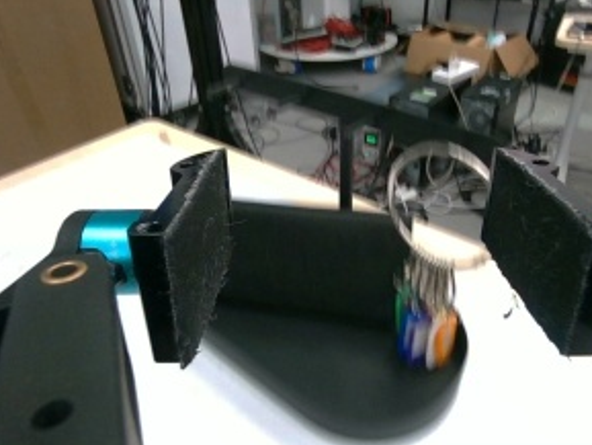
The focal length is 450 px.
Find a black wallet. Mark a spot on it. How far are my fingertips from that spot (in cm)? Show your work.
Where the fingertips would meet: pixel (358, 230), depth ~ 11.2 cm
Black wallet: pixel (308, 257), depth ~ 38.9 cm
Forward = object depth - fingertip depth = 38.9 - 11.2 = 27.7 cm
Right of the fingertips ~ -2.2 cm
Down from the fingertips ~ 4.0 cm
Distance = sqrt(forward**2 + right**2 + down**2) = sqrt(27.7**2 + (-2.2)**2 + 4.0**2) = 28.1 cm
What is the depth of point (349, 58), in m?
2.872
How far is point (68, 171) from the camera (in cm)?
63.9
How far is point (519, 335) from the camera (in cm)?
38.1
